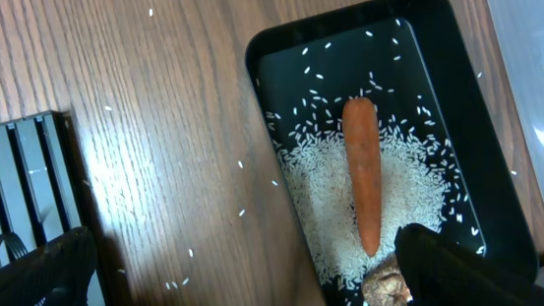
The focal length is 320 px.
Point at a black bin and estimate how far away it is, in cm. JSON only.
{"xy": [273, 60], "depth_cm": 28.0}
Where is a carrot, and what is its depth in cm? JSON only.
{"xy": [361, 173], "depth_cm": 26.0}
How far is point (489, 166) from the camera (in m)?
0.273
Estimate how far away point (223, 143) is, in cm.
27.3
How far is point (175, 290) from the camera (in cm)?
26.1
